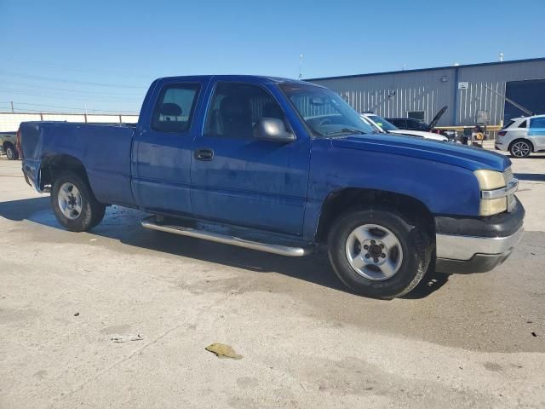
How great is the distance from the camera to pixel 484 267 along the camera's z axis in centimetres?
368

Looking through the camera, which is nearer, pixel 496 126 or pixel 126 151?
pixel 126 151

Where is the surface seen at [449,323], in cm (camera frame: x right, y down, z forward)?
(138, 93, 363)

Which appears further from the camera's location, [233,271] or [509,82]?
[509,82]

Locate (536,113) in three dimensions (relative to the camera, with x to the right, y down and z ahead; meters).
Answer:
(17.10, -5.86, 30.09)

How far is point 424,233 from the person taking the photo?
3.87 m

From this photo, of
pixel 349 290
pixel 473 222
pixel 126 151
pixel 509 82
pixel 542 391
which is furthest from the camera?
pixel 509 82

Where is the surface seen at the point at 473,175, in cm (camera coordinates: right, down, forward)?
(152, -22, 354)

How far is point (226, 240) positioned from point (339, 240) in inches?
45.9

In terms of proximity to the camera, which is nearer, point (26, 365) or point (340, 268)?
point (26, 365)

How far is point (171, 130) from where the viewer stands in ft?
16.7

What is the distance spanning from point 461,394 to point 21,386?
2.59 metres

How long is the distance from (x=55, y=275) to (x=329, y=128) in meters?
3.13

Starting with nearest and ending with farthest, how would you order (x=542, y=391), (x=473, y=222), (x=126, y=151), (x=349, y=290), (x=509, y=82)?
(x=542, y=391), (x=473, y=222), (x=349, y=290), (x=126, y=151), (x=509, y=82)

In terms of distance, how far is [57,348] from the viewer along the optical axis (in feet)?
10.6

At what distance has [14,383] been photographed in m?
2.81

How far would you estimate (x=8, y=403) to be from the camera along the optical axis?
8.61 feet

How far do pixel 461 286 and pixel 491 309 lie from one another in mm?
530

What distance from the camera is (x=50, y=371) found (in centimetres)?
295

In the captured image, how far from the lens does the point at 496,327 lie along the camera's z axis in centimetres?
354

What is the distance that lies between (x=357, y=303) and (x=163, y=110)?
9.85ft

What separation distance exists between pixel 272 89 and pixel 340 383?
2.82 m

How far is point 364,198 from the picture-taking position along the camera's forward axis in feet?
13.6
